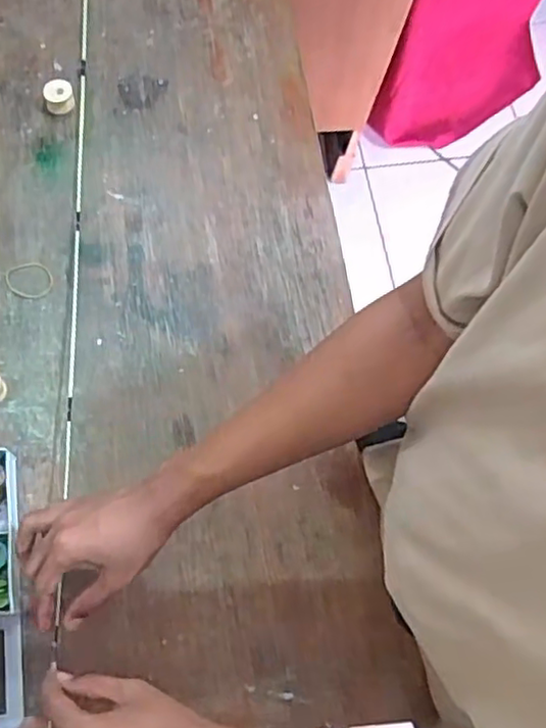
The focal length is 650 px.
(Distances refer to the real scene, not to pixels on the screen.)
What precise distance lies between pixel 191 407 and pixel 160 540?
186mm

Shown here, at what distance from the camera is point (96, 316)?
64.3cm

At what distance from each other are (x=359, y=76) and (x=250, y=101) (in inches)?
24.03

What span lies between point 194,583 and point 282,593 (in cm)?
7.7

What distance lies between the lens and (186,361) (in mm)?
644

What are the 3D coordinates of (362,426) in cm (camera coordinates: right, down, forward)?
(5.5, 4.2, 46.0)

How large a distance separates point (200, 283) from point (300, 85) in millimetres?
281

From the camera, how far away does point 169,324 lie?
65.4 centimetres

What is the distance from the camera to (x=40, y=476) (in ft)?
1.889

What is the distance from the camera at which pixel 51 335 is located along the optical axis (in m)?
0.634

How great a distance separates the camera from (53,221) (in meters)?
0.676

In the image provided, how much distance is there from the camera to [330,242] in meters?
0.712

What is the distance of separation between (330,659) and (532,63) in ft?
5.801

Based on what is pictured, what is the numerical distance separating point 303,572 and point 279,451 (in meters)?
0.171

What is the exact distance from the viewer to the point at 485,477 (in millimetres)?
345

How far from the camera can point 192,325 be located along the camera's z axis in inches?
25.81

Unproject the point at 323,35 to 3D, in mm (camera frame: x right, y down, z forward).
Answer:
(75, -585, 1196)

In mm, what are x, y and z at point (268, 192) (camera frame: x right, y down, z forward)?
(-12, -188, 724)
